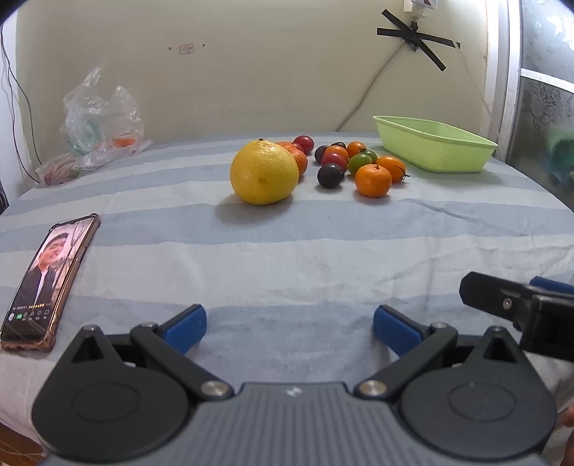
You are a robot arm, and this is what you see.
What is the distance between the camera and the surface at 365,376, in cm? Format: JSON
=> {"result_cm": 12.2}
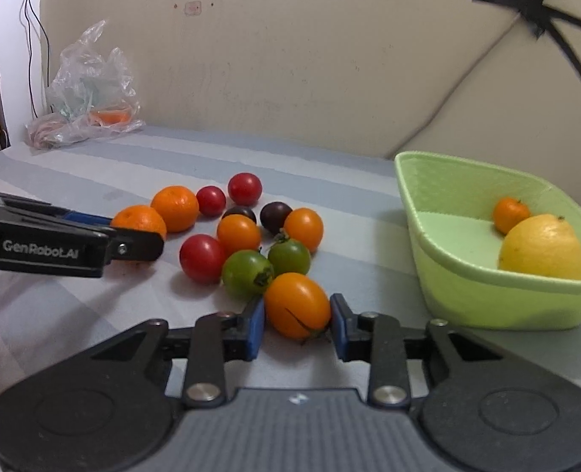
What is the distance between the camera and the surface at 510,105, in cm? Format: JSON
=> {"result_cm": 31.7}
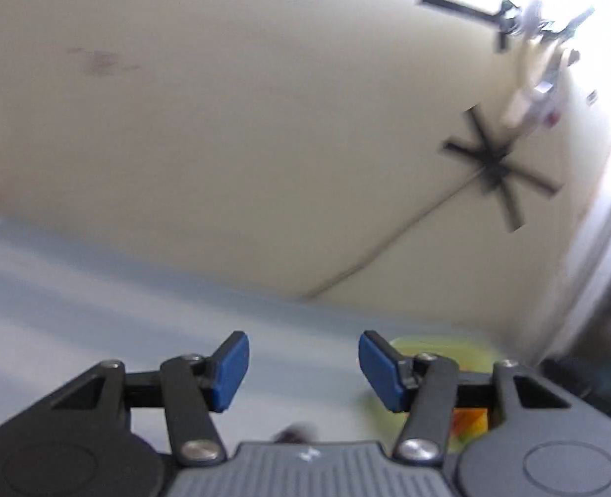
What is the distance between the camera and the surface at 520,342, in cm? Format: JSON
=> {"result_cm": 60.2}
